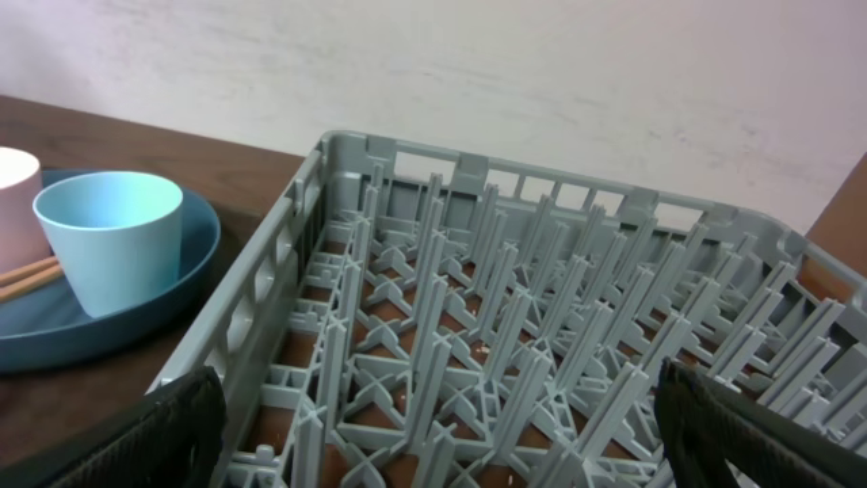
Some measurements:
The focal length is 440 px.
[request] how far to the light blue cup at 106,212 from the fingertips
[reply] 29.8 cm
